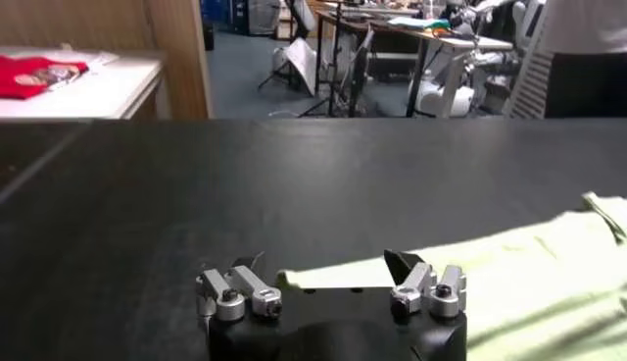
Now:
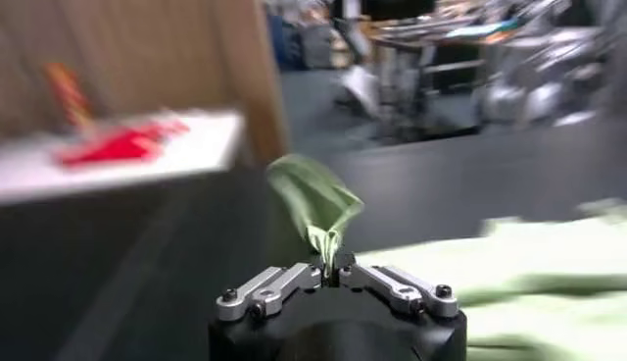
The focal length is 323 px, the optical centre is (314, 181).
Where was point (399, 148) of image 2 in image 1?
[320, 122]
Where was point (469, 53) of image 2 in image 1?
[407, 45]
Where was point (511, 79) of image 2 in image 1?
[440, 77]
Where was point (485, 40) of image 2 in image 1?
[423, 32]
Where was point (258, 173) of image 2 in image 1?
[164, 130]
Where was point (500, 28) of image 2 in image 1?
[436, 24]
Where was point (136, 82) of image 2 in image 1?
[25, 5]
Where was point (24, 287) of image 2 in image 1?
out of view
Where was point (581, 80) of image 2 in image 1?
[496, 87]
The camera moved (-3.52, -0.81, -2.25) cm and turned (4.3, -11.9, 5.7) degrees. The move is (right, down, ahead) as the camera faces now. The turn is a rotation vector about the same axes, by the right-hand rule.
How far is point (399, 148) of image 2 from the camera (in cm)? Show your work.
In image 1: (320, 122)
Lens distortion: small
Without the rotation = (320, 122) rotated by (-4.3, 11.9, -5.7) degrees = (383, 142)
Disparity in x = 383 - 399 = -16 px
Pixels from centre = 383 - 314 = 69 px
Depth = (focal length * move right - pixels from centre * move ahead) / disparity = (323 * (-3.52) - 69 * (-2.25)) / (-16) = (-1136.96 - (-155.25)) / (-16) = -981.71 / (-16) = 61.4 cm
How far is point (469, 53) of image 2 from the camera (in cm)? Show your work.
In image 1: (407, 45)
Lens distortion: small
Without the rotation = (407, 45) rotated by (-4.3, 11.9, -5.7) degrees = (467, 51)
Disparity in x = 467 - 469 = -2 px, too small to triangulate
Estimated depth ~ 353.1 cm
